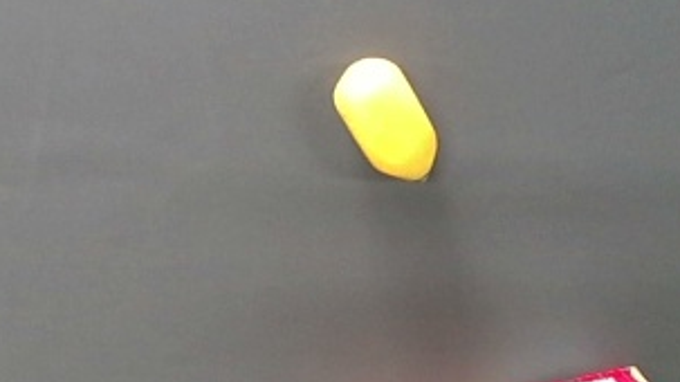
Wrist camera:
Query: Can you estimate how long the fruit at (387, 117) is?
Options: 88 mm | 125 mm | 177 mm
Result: 88 mm
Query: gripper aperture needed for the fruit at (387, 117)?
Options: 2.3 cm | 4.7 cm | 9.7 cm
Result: 4.7 cm
